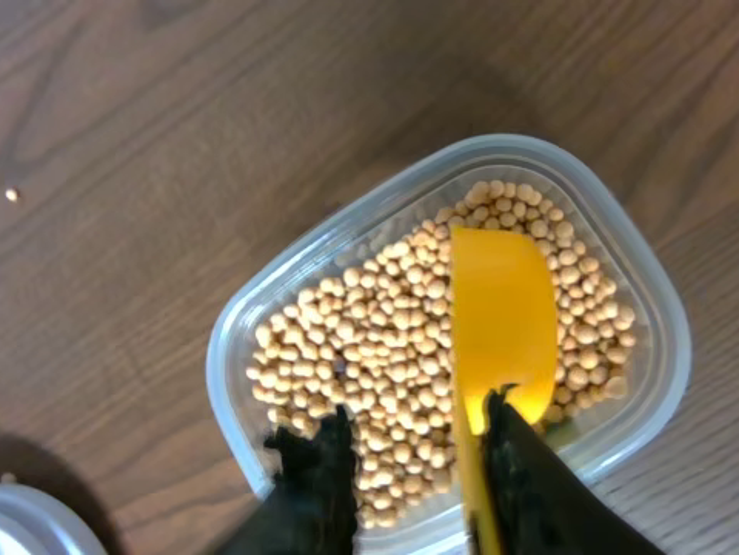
<question>So is the spot at [200, 104] further from the camera than 0.42 m, would you say? Return a boolean.</question>
<answer>False</answer>
<question>So is the spot at [499, 82] further from the camera than 0.3 m, would you say? Return a boolean.</question>
<answer>False</answer>
<question>So is the spot at [85, 145] further from the camera than 0.64 m, would you say? Return a boolean.</question>
<answer>False</answer>
<question>So is the spot at [653, 367] further from the camera than 0.3 m, would you say? Return a boolean.</question>
<answer>False</answer>
